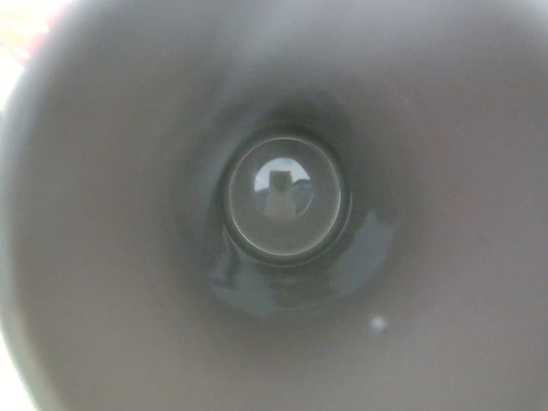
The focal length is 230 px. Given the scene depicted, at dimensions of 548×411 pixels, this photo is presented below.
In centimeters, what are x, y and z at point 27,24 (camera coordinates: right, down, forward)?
(-14.7, -10.1, 13.6)

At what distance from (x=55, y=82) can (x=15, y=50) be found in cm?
16.2

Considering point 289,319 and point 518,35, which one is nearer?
point 518,35

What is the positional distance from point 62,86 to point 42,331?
4.0cm

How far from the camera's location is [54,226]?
0.144 feet

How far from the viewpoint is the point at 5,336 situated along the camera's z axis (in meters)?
0.037

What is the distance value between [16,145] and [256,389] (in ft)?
0.223

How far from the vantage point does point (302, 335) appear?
2.63 inches

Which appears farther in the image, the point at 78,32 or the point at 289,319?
the point at 289,319

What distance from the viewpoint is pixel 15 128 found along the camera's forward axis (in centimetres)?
4.0

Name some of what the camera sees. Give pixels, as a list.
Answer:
- grey mug (283,195)

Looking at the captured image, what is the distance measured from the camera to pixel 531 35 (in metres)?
0.043

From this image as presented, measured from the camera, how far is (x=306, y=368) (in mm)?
61

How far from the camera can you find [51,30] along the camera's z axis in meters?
0.040

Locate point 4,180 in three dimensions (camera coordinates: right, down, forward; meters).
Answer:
(-0.045, -0.004, 0.039)

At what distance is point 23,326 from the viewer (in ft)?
0.123

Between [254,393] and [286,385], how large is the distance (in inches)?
0.74
